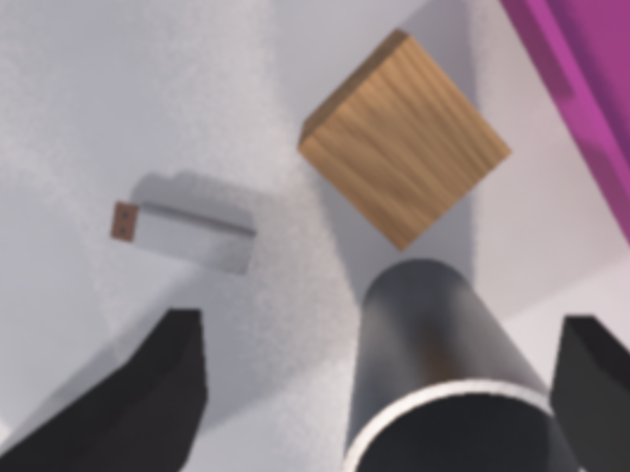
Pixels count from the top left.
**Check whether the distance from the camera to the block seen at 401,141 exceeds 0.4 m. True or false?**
False

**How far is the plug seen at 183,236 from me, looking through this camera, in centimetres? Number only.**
23.5

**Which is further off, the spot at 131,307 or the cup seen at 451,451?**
spot at 131,307

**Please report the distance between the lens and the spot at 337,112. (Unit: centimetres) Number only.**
18.2

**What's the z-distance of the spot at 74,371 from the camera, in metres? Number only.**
0.267

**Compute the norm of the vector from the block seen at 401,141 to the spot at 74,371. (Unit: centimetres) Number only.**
17.0

